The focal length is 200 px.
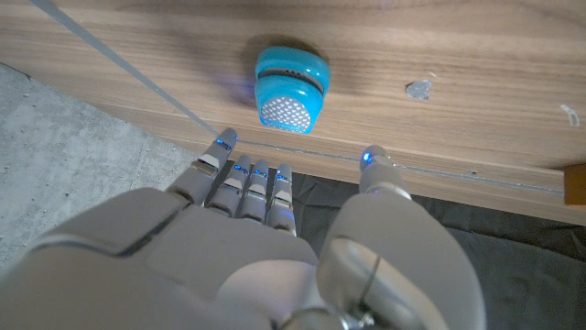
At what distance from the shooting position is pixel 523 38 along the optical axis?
98 mm

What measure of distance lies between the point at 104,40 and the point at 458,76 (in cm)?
26.8

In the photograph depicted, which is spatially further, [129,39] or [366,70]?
[129,39]

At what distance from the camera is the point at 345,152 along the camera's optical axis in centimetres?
32.6

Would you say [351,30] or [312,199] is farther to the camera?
[312,199]

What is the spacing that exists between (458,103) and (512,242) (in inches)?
28.94

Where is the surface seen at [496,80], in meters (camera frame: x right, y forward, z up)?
(0.128, 0.126, 0.051)

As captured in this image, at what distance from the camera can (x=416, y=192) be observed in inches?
20.44

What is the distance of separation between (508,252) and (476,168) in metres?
0.560

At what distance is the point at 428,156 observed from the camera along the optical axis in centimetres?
27.0

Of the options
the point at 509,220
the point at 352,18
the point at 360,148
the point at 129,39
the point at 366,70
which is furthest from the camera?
the point at 509,220

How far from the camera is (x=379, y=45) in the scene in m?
0.118

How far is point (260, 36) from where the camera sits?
131mm

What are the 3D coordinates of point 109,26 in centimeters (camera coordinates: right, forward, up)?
(-13.4, 15.1, 9.9)

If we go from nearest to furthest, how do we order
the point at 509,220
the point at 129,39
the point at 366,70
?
1. the point at 366,70
2. the point at 129,39
3. the point at 509,220

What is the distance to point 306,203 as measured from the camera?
69.9cm

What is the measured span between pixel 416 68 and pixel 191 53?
0.164 meters

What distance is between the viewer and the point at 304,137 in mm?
294

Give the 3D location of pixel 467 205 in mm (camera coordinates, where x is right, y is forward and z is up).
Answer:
(545, 620, -101)

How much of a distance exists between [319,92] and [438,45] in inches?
2.64

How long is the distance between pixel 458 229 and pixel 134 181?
0.915m

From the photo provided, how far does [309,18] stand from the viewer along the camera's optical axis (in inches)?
4.39

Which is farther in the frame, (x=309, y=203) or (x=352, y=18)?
(x=309, y=203)
